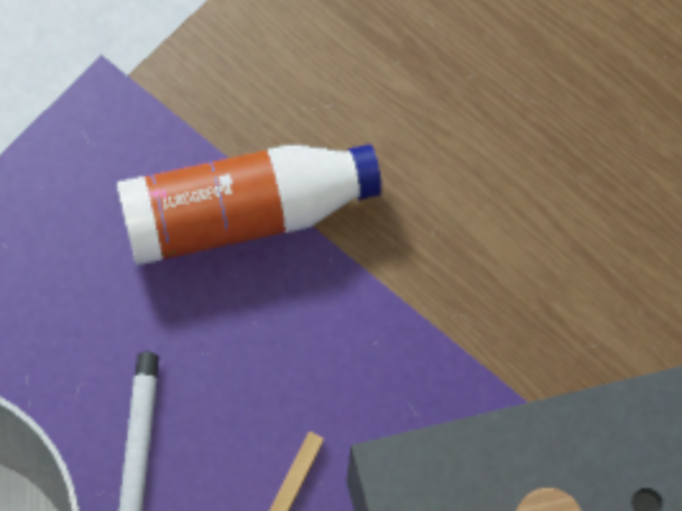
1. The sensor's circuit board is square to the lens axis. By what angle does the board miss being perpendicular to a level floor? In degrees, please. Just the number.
68
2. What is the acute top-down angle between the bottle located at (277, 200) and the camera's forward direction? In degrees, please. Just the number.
72
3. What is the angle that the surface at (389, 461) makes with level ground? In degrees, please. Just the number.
0
